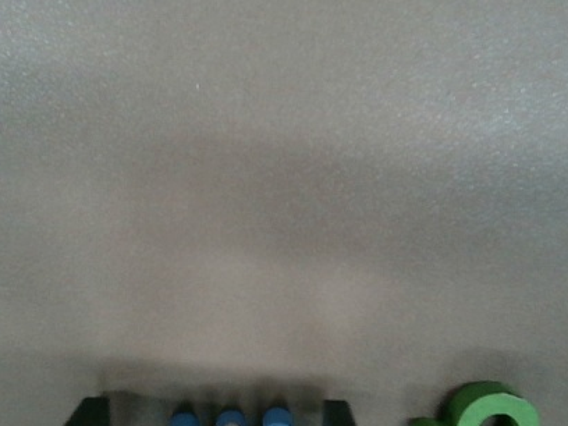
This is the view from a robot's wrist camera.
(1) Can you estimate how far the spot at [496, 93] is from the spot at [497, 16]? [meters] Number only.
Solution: 0.019
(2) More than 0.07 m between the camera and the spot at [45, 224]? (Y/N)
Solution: Y
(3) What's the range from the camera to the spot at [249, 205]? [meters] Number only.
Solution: 0.142
